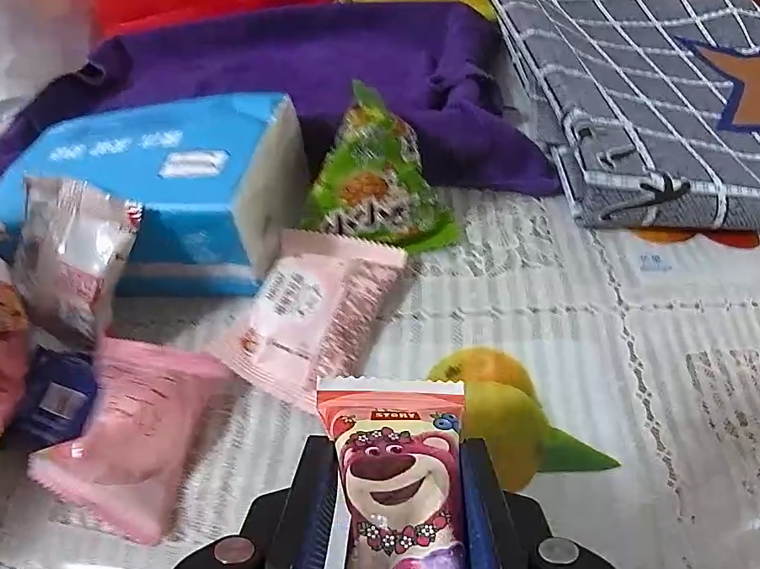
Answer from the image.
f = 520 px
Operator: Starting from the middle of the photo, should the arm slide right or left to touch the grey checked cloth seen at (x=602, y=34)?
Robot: Right.
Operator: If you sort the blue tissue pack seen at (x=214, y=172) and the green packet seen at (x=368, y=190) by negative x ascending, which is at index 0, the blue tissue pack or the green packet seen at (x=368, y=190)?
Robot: The green packet.
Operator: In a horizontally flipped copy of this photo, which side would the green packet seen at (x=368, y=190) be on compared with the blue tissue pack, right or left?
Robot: Left.
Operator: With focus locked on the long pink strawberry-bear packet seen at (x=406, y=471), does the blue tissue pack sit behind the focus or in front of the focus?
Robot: Behind the focus.
